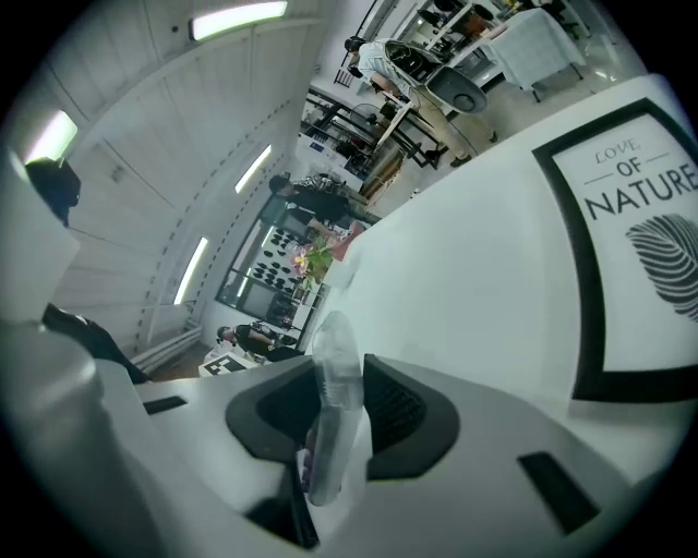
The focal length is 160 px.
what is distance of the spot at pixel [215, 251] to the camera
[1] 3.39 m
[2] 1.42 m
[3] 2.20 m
1
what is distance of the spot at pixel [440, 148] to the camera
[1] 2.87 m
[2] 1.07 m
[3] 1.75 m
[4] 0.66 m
3
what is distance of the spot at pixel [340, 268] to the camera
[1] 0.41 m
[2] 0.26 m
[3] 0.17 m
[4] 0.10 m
1
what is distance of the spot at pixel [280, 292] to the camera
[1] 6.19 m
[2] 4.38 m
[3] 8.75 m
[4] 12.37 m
2
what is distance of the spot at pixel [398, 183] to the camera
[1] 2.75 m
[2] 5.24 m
1
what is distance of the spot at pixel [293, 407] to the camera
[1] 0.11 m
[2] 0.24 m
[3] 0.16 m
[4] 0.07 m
4
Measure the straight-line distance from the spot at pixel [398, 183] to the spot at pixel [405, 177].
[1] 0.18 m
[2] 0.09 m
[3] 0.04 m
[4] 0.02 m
1
